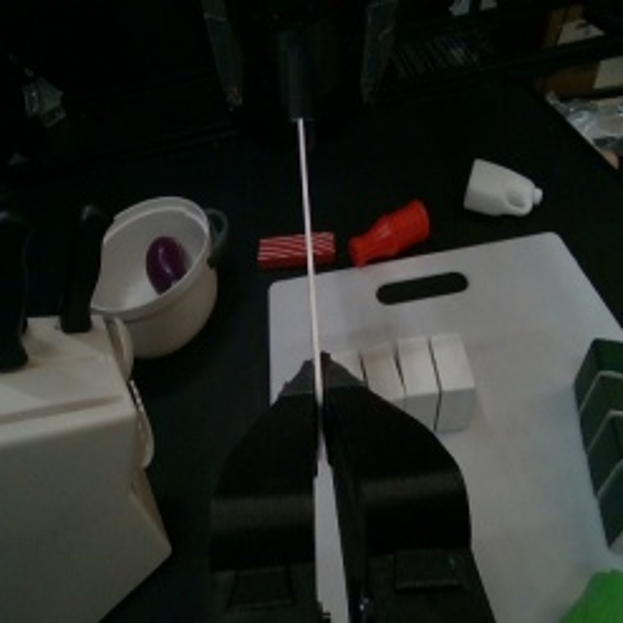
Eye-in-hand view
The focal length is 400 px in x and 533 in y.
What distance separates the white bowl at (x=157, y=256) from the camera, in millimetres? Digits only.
383
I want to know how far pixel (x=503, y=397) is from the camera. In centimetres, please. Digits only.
31.9
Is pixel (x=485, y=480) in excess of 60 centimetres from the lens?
No.
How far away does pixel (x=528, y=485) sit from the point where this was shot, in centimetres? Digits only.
27.8
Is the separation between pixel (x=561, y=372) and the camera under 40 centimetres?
Yes.
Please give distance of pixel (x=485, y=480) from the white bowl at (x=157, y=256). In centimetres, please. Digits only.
32.1
